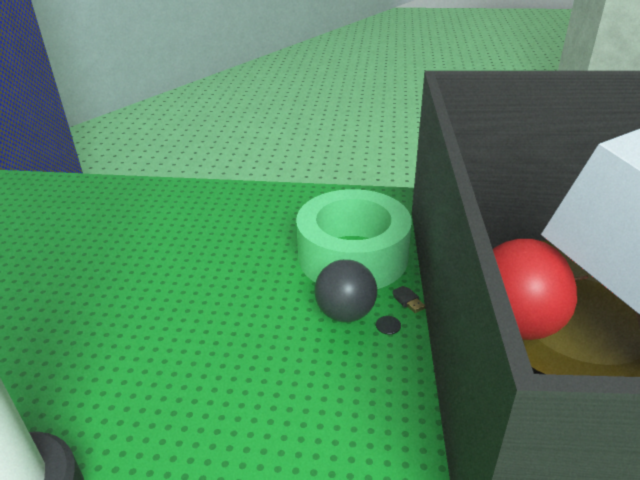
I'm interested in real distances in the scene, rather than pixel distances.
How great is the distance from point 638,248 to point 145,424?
375 millimetres

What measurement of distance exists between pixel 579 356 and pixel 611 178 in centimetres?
16.3

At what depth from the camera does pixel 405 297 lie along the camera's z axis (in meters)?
0.526

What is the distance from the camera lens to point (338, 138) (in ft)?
8.537

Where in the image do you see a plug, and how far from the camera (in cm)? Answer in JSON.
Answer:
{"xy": [408, 299], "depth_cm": 52.3}

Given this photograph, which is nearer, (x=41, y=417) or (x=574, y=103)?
(x=41, y=417)

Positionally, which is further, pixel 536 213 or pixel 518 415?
pixel 536 213

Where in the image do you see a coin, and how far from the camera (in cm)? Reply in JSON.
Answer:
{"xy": [388, 325], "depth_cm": 50.3}

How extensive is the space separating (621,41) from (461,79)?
197.3cm

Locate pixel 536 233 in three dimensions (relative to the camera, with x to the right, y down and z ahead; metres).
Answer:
(0.238, -0.007, 0.614)

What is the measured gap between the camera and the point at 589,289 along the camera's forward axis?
53.1 cm

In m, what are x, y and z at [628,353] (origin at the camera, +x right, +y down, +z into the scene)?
(0.256, 0.094, 0.464)

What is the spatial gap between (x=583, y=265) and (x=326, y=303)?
205 mm

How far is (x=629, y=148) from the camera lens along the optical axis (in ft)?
1.244

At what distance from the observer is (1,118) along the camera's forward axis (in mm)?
1657

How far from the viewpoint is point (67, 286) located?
560 millimetres

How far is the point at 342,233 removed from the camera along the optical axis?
2.030 feet

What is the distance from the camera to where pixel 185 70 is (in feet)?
10.473
